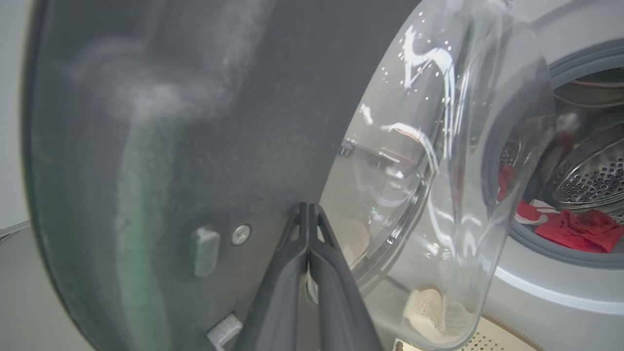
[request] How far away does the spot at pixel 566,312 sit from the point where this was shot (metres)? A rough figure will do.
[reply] about 0.36 metres
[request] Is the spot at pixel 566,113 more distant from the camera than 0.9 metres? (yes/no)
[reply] no
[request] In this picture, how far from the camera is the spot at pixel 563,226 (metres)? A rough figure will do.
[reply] about 0.38 metres
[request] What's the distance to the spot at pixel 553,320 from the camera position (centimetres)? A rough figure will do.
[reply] about 38 centimetres
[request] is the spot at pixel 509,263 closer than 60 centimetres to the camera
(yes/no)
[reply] yes
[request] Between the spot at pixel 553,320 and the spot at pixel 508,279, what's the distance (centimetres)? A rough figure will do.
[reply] about 9 centimetres
